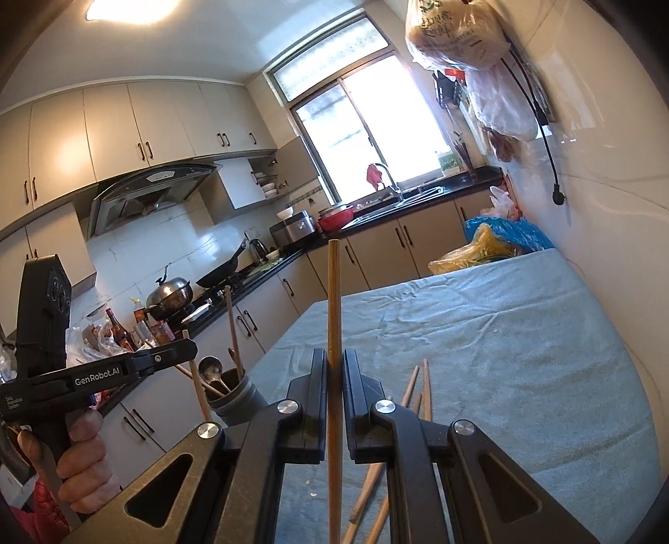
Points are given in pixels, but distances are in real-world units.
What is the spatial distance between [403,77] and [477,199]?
4.086ft

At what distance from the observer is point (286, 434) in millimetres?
69

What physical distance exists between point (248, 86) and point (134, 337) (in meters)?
2.448

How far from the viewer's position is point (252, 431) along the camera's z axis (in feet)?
0.213

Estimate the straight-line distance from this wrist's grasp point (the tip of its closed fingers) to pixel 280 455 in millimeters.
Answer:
68

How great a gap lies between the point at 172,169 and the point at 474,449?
5.252 ft

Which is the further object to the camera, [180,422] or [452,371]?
[180,422]

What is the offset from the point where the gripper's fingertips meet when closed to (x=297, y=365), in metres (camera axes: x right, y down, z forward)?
(-0.066, 0.119, 0.375)

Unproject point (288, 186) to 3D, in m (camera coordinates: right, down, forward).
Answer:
(-0.388, -0.966, 2.266)

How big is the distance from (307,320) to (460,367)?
0.460m

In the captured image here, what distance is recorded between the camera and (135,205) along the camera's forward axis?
1.143m

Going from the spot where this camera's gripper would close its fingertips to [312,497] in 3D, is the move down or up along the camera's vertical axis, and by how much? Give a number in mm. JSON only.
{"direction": "down", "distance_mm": 194}

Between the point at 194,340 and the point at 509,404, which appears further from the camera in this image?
the point at 194,340

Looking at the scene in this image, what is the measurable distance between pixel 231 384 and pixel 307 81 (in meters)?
2.543

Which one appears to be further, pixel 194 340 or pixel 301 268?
pixel 301 268

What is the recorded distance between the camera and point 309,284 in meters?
1.836

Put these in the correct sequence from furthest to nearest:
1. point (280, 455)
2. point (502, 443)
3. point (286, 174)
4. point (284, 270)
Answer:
point (286, 174)
point (284, 270)
point (502, 443)
point (280, 455)

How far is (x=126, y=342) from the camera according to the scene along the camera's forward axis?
2.932ft

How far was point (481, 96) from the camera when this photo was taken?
43.9 cm

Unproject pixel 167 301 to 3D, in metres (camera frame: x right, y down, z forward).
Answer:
(-0.840, 0.066, 1.134)

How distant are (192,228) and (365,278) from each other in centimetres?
133.7

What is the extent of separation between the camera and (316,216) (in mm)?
2292

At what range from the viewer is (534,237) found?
64.1 cm

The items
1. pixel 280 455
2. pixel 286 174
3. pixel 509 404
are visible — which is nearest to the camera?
pixel 280 455

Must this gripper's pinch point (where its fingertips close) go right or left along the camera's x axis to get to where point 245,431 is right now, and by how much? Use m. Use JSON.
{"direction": "left", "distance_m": 0.027}

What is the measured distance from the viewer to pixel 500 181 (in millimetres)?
1071

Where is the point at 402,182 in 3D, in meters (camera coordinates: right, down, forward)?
(0.597, -0.874, 1.915)
